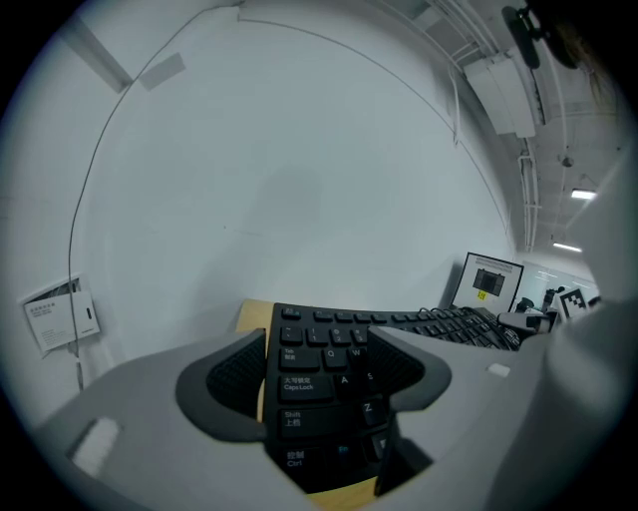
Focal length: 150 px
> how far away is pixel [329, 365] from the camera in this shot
Around 77 millimetres.
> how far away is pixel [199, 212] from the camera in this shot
Around 224 millimetres.
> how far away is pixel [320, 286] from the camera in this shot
Around 285 millimetres.
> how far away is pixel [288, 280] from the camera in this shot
Around 272 millimetres.
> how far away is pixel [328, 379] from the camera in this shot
Around 68 millimetres.
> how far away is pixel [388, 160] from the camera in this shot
Around 280 millimetres.
